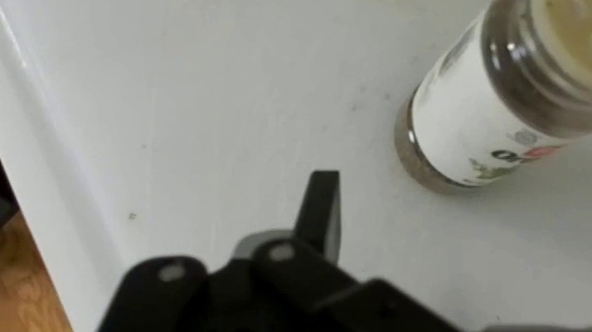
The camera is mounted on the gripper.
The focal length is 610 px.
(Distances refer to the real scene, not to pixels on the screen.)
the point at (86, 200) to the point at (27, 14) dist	71 mm
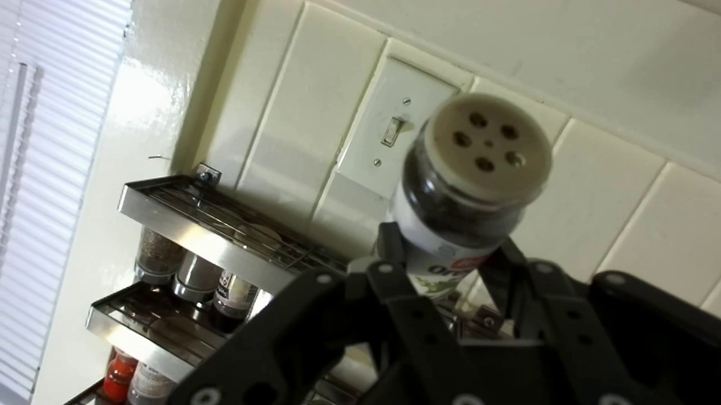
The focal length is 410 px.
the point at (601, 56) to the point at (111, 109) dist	421 mm
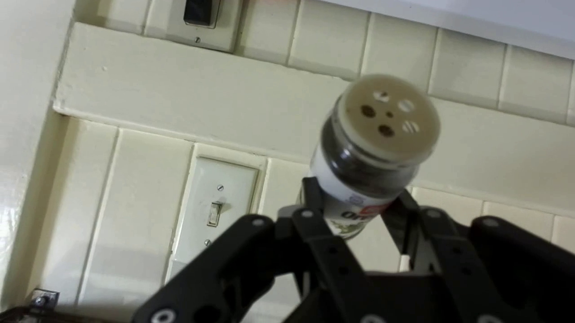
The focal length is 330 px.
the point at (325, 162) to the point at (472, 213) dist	292 mm
